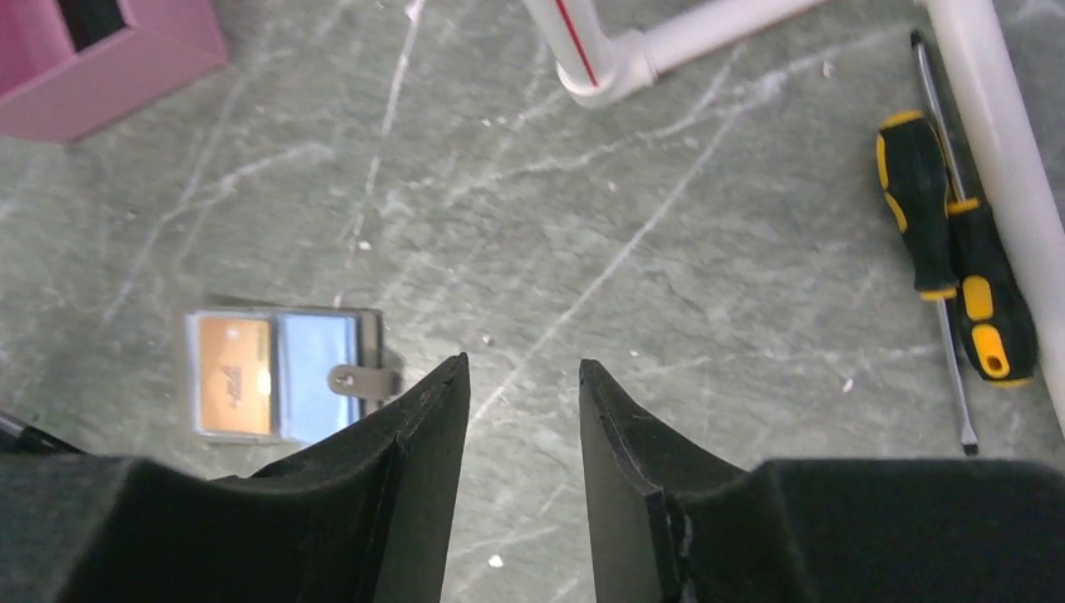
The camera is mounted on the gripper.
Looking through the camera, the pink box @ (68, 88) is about 37 cm away.
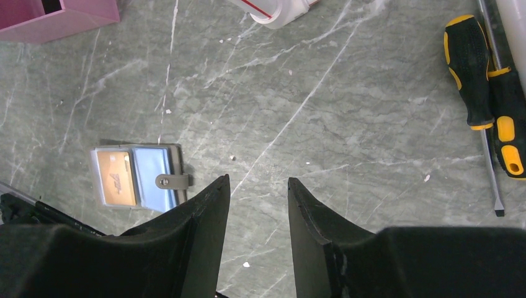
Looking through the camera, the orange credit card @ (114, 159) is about 40 cm away.
